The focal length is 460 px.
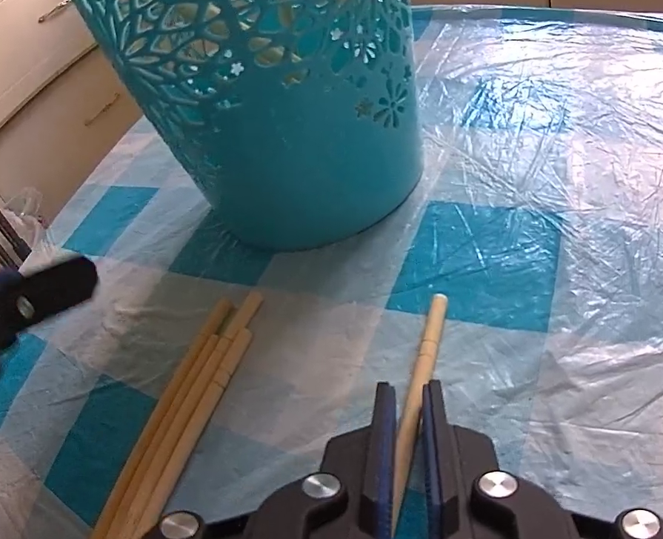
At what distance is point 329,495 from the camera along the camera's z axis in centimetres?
7.6

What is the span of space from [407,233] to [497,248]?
0.036 metres

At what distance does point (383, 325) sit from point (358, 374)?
0.020 meters

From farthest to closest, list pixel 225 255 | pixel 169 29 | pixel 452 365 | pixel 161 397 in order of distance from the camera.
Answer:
pixel 225 255
pixel 161 397
pixel 452 365
pixel 169 29

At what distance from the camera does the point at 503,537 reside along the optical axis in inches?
2.55

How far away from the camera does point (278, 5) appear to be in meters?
0.112

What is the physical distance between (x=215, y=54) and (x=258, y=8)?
1.8cm

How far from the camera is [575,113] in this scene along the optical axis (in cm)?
19.5

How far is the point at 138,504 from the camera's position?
0.128 m

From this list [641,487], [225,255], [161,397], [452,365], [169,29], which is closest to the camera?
[641,487]

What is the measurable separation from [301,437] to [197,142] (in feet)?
0.338

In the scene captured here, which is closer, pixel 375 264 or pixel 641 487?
pixel 641 487

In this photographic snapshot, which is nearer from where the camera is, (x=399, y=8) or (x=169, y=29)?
(x=169, y=29)

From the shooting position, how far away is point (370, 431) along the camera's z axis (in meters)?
0.099

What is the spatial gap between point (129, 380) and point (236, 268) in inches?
2.59

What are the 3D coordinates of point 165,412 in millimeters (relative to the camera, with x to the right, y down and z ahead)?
(-61, 50, 151)

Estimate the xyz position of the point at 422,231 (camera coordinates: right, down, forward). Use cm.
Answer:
(3.5, -1.5, 17.4)

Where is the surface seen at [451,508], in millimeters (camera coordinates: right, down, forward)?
(20, 43, 72)

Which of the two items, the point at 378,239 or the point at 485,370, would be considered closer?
the point at 485,370

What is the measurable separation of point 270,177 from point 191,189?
0.359 ft

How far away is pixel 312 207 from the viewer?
17.0 centimetres

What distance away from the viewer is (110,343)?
0.617 feet

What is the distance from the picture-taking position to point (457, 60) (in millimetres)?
260
